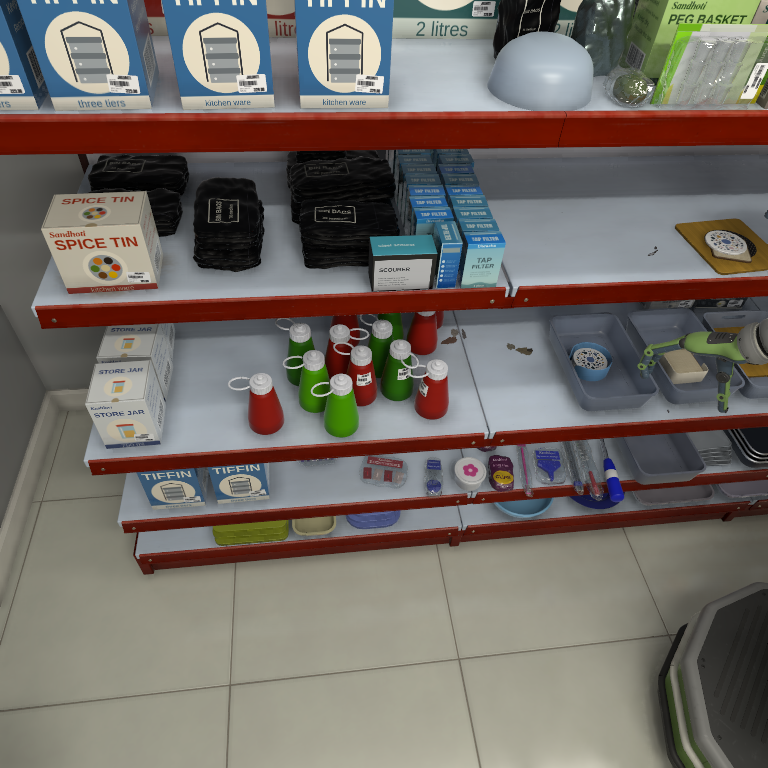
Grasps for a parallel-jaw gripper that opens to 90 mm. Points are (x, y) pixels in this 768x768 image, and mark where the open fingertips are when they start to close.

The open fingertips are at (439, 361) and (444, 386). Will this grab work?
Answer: Yes

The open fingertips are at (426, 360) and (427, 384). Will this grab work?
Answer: Yes

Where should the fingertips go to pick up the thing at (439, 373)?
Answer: [[421, 374], [450, 378]]

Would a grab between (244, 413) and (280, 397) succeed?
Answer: No

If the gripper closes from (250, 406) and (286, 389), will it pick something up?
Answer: No

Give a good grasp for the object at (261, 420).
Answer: [[245, 393], [277, 388]]

